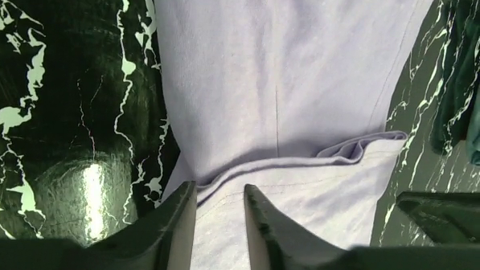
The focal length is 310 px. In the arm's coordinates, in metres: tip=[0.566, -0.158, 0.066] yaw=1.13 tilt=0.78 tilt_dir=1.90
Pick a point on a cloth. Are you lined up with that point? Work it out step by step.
Cloth: pixel (457, 94)
Going straight down, the gripper lands at: (186, 167)
Gap right in the image ≈ 0.398 m
Gap up in the image ≈ 0.002 m
Image right, in the arm's axes = (cos(yaw), sin(yaw)) = (cos(1.13), sin(1.13)) = (0.427, 0.904)
Image up, in the arm's axes = (-sin(yaw), cos(yaw)) = (-0.904, 0.427)
Move = gap right × image right + gap up × image up = 0.398 × (0.427, 0.904) + 0.002 × (-0.904, 0.427) = (0.168, 0.361) m
Goal = tip + move = (0.566, -0.158) + (0.168, 0.361) = (0.734, 0.203) m
Length of the move = √(0.168² + 0.361²) = 0.398 m
Lined up (within 0.02 m)? 0.398 ≥ 0.02, so no
